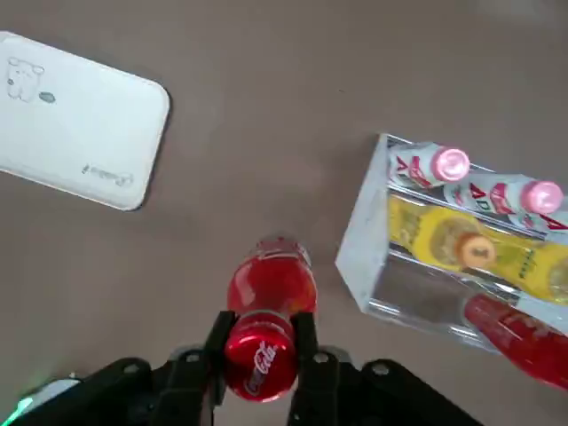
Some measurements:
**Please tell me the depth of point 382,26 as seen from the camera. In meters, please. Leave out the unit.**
0.556

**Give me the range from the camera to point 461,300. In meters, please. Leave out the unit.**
0.413

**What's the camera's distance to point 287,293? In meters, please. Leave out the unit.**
0.175

